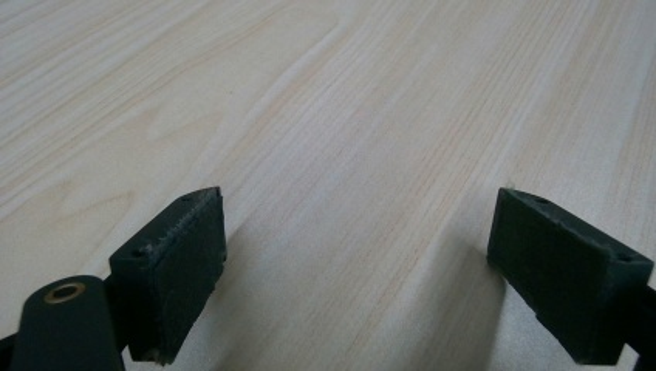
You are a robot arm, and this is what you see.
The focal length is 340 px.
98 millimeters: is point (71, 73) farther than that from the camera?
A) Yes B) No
A
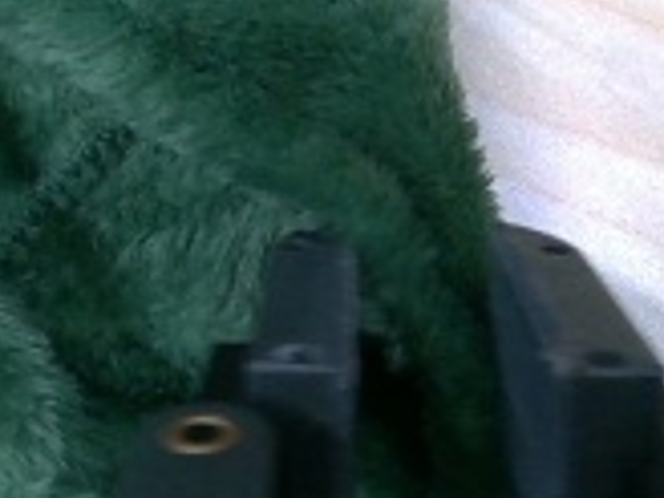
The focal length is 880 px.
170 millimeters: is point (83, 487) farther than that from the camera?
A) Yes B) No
B
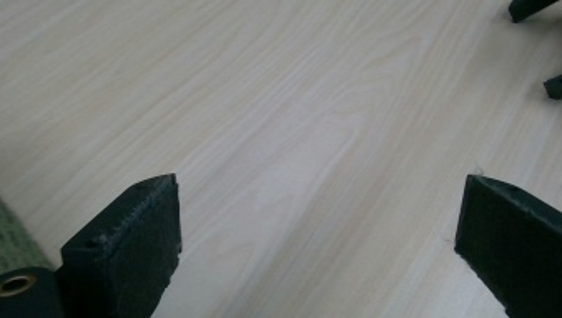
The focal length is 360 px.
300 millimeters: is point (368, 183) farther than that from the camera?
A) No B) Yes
A
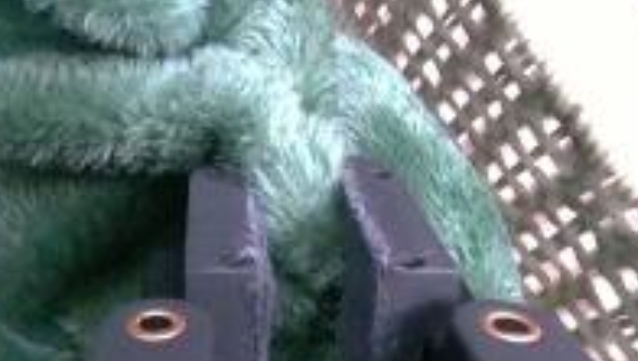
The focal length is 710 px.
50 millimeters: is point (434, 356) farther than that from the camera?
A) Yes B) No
A
